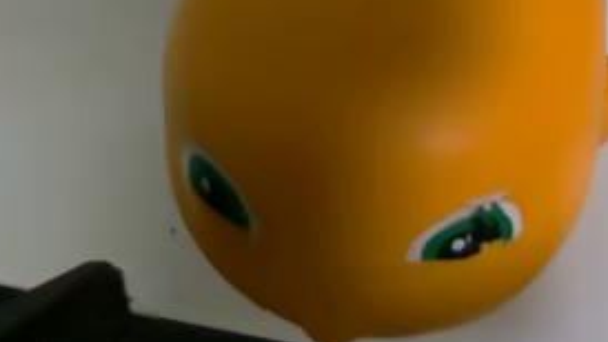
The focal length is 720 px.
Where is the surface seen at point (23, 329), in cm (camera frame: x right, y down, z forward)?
(-3.1, 1.8, 8.9)

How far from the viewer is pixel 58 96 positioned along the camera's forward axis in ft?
0.75

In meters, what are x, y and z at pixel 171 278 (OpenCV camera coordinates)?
(-0.034, 0.028, 0.207)

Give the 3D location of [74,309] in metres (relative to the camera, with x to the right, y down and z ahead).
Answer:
(-0.028, 0.017, 0.097)

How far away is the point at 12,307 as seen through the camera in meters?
0.09

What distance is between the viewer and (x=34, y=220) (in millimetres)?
219

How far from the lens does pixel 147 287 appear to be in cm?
20.8

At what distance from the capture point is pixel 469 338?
188 millimetres

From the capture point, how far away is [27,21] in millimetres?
238

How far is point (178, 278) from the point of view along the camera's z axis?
0.21 m

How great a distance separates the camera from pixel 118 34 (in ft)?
0.76

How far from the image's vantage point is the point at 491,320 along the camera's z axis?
0.19 m
